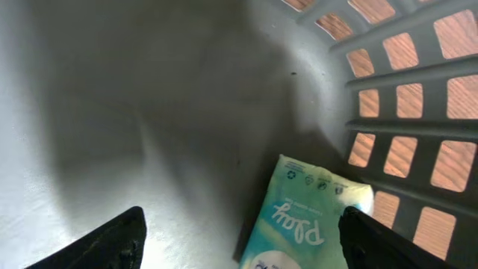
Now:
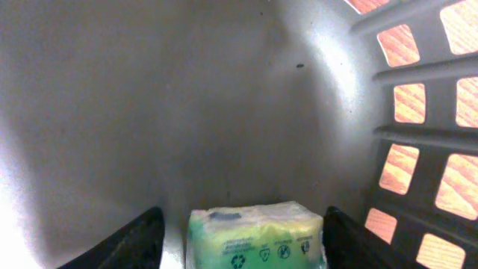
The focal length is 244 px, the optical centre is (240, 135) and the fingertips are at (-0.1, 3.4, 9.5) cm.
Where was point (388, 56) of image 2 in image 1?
[355, 69]
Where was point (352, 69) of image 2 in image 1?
[330, 78]
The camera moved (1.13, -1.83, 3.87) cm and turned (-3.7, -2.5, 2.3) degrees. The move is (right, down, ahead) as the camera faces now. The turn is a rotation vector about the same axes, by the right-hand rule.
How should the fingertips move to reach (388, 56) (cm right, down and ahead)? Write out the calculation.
Same point in image 1: (355, 69)
Lens distortion: small
With the camera's turn undone = (355, 69) rotated by (3.7, 2.5, -2.3) degrees = (368, 45)
Disparity in x = 368 - 388 = -20 px
Pixels from centre = 368 - 240 = 128 px
Depth = (focal length * move right - pixels from centre * move ahead) / disparity = (244 * 1.13 - 128 * 3.87) / (-20) = (275.72 - 495.36) / (-20) = -219.64 / (-20) = 11.0 cm
Right of the camera = (x - centre x) * depth / focal length = (388 - 240) * 11.0 / 244 = 6.7 cm
Down from the camera = (y - centre y) * depth / focal length = (56 - 135) * 11.0 / 244 = -3.6 cm
Offset = (right, down, depth) - fingertips = (6.7, -3.6, 11.0) - (-0.1, 3.4, 9.5) = (6.8, -7.0, 1.5) cm
Between the fingers? no
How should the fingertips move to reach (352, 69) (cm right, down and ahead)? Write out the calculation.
Same point in image 1: (330, 78)
Lens distortion: small
With the camera's turn undone = (330, 78) rotated by (3.7, 2.5, -2.3) degrees = (341, 56)
Disparity in y = 56 - 69 = -13 px
Pixels from centre = 56 - 135 = -79 px
Depth = (focal length * move down - pixels from centre * move ahead) / disparity = (244 * (-1.83) - (-79) * 3.87) / (-13) = (-446.52 - (-305.73)) / (-13) = -140.79 / (-13) = 10.8 cm
Right of the camera = (x - centre x) * depth / focal length = (352 - 240) * 10.8 / 244 = 5.0 cm
Down from the camera = (y - centre y) * depth / focal length = (69 - 135) * 10.8 / 244 = -2.9 cm
Offset = (right, down, depth) - fingertips = (5.0, -2.9, 10.8) - (-0.1, 3.4, 9.5) = (5.1, -6.3, 1.3) cm
Between the fingers? no
